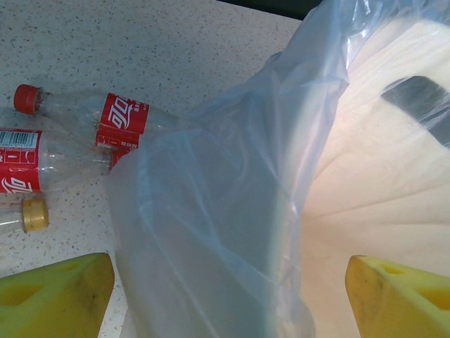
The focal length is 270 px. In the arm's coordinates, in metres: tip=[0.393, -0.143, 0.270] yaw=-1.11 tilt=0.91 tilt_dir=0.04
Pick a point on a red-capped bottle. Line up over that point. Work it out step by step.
Red-capped bottle: pixel (105, 115)
Going straight down, the gripper lands at: (125, 263)
Gap right in the image: about -0.046 m
Gap up in the image: about 0.147 m
Image right, in the arm's axes = (cos(yaw), sin(yaw)) = (cos(-1.11), sin(-1.11)) = (0.445, -0.896)
Image up, in the arm's axes = (-sin(yaw), cos(yaw)) = (0.896, 0.445)
Move = gap right * image right + gap up * image up = -0.046 * (0.445, -0.896) + 0.147 * (0.896, 0.445) = (0.111, 0.107) m
Target = tip + move = (0.393, -0.143) + (0.111, 0.107) = (0.504, -0.036) m
Distance to move = sqrt(0.111^2 + 0.107^2) = 0.154 m
Already lined up (within 0.02 m)? 0.154 >= 0.02, so no
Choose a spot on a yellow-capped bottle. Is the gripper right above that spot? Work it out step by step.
Yellow-capped bottle: pixel (28, 215)
Going straight down, the gripper lands at: (125, 263)
Gap right in the image: about -0.095 m
Gap up in the image: about 0.040 m
Image right, in the arm's axes = (cos(yaw), sin(yaw)) = (cos(-1.11), sin(-1.11)) = (0.445, -0.896)
Image up, in the arm's axes = (-sin(yaw), cos(yaw)) = (0.896, 0.445)
Move = gap right * image right + gap up * image up = -0.095 * (0.445, -0.896) + 0.040 * (0.896, 0.445) = (-0.006, 0.103) m
Target = tip + move = (0.393, -0.143) + (-0.006, 0.103) = (0.387, -0.040) m
Distance to move = sqrt((-0.006)^2 + 0.103^2) = 0.103 m
Lined up (within 0.02 m)? 0.103 >= 0.02, so no
